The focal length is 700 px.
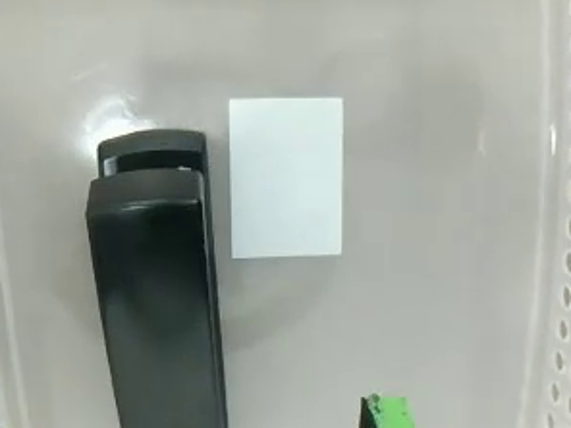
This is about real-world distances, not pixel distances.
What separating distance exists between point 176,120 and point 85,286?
60 millimetres

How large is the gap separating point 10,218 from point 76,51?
0.185 feet

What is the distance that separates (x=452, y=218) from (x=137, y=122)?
0.10 meters

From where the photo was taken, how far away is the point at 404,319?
23.0 cm

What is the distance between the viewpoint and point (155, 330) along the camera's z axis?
171mm

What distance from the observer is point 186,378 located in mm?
177

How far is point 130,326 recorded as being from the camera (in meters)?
0.17

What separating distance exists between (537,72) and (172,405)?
0.15 m

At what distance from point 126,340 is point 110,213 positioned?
0.114ft

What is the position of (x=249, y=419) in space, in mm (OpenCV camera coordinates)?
(-12, 69, 230)

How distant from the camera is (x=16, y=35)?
0.20m

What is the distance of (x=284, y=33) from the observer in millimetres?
208

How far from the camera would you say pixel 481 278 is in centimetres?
23.0

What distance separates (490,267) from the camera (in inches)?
9.02

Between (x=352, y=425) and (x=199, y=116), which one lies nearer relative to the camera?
(x=199, y=116)

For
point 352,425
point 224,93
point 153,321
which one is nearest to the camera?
point 153,321

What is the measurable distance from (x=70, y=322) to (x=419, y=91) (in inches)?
5.25

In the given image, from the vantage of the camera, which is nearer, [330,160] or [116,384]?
[116,384]

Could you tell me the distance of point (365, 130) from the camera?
0.22 meters

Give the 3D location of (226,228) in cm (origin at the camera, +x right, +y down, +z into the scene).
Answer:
(-1.8, 0.4, 21.7)

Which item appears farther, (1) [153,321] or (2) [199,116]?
(2) [199,116]

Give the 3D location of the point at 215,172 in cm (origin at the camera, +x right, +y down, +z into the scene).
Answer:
(-2.1, -1.3, 21.3)

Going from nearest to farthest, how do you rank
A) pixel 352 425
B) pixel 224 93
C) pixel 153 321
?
pixel 153 321, pixel 224 93, pixel 352 425
